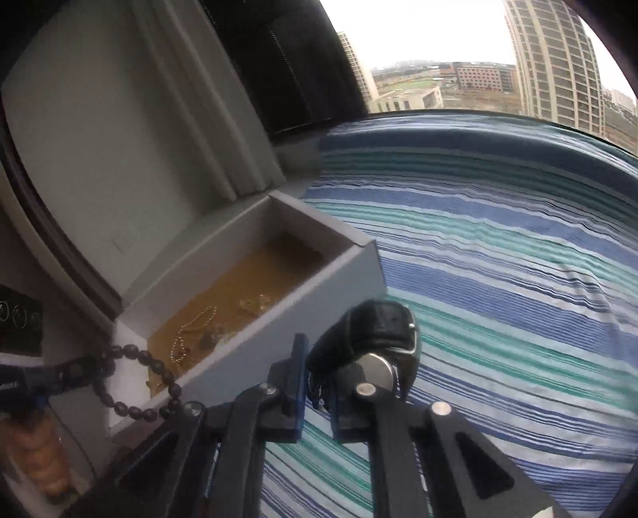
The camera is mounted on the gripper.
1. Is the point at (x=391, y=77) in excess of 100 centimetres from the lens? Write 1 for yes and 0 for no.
0
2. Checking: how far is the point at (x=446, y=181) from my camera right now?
Roughly 48.6 centimetres from the viewpoint.
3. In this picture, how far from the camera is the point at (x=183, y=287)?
That's 47.2 centimetres.
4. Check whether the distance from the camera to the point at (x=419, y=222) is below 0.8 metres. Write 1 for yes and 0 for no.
1
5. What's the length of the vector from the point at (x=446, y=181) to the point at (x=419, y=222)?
The distance is about 17.5 centimetres.
